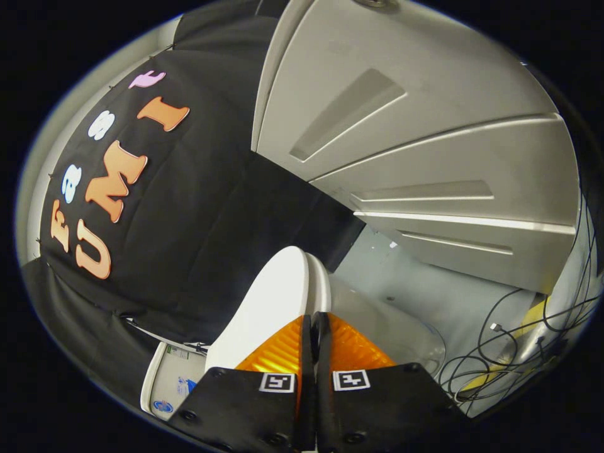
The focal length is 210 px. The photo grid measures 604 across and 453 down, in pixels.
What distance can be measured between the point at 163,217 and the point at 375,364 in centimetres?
102.6

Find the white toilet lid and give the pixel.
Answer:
[274, 299]

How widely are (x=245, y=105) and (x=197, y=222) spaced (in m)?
0.659

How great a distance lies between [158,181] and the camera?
2.471 feet

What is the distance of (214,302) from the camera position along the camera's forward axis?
1.117 metres

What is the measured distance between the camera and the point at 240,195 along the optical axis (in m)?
0.913

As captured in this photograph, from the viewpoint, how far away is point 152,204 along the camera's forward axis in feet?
2.551

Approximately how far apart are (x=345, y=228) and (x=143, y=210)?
1.095 metres

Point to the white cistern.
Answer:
[170,377]

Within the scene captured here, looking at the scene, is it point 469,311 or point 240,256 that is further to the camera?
point 240,256

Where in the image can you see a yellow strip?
(529, 320)

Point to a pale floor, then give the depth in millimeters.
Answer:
(441, 292), 359 millimeters

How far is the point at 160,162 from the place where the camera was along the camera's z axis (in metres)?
0.725

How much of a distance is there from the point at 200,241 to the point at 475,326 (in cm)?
108.2

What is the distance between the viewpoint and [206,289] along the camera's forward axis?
1053mm

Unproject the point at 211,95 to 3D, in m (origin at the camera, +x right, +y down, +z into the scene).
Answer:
(-0.424, -0.692, 0.689)

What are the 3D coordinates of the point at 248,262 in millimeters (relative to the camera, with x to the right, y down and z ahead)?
(-289, 218, 1058)

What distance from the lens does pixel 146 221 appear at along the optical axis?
2.594ft

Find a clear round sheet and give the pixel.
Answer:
(409, 333)

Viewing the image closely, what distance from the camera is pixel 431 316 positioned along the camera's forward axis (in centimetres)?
34.4

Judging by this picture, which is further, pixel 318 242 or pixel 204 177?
pixel 318 242
